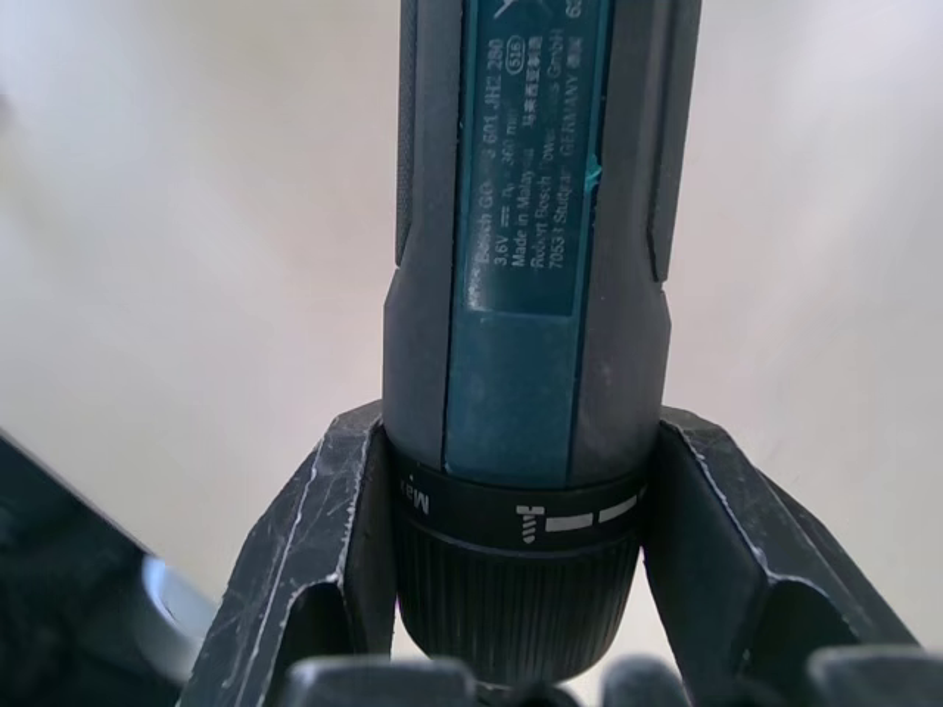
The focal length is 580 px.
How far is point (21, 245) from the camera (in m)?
0.18
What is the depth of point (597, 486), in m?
0.07
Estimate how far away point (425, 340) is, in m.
0.07
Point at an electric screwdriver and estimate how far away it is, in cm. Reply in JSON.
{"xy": [545, 106], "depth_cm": 6.0}
